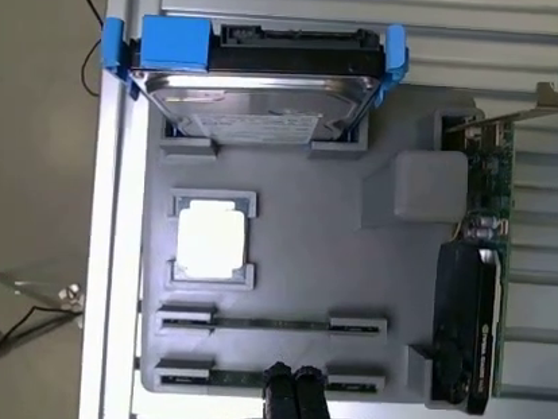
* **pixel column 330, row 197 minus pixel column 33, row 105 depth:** -89.9 centimeters
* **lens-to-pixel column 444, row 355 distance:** 30.7 centimeters
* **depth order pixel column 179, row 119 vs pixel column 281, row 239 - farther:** pixel column 281, row 239
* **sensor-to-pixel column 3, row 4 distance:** 126.9 centimeters
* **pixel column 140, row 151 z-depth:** 36.1 centimeters
